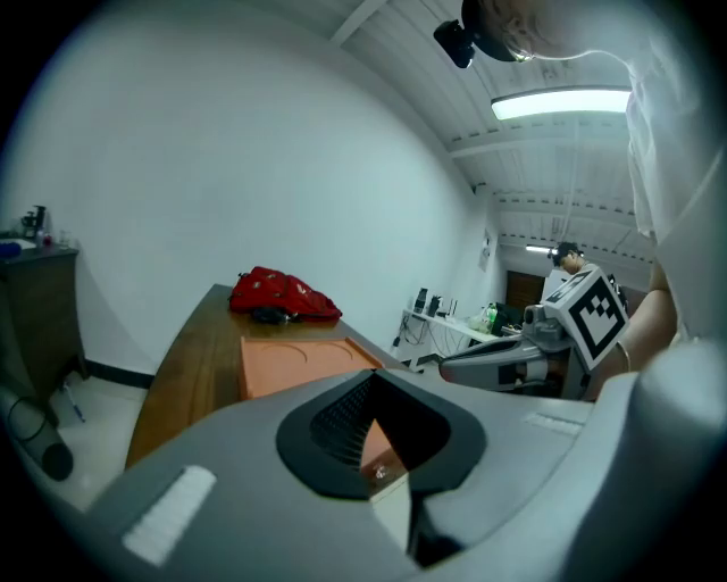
### whats closer to the camera the box @ 301,362 or the surface at 264,168
In the comparison between the box @ 301,362 and the surface at 264,168, the closer to the camera is the box @ 301,362.

